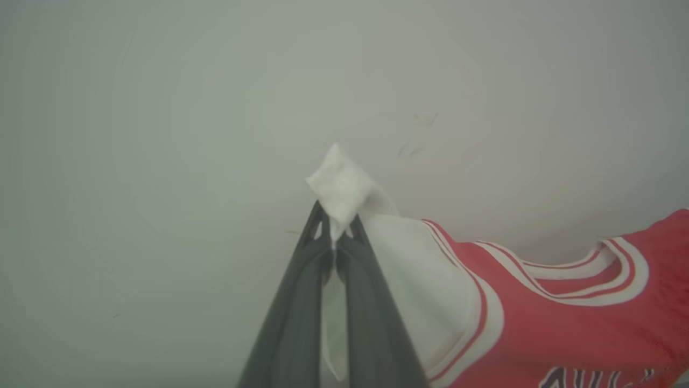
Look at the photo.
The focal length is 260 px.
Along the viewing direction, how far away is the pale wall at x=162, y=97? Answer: approx. 227 millimeters
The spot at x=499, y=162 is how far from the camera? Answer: approx. 248 millimeters
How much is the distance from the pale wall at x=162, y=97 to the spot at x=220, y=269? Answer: approx. 185 millimeters
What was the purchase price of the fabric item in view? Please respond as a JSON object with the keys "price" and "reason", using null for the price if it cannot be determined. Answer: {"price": null, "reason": "The purchase price cannot be determined from the photograph."}
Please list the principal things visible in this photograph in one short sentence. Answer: The photograph shows a dark two-jawed gripper, red and white fabric with striped trim, and a pale background surface.
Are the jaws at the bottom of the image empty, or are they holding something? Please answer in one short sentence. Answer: The jaws are holding a piece of white cloth.
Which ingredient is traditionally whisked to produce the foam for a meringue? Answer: Egg whites
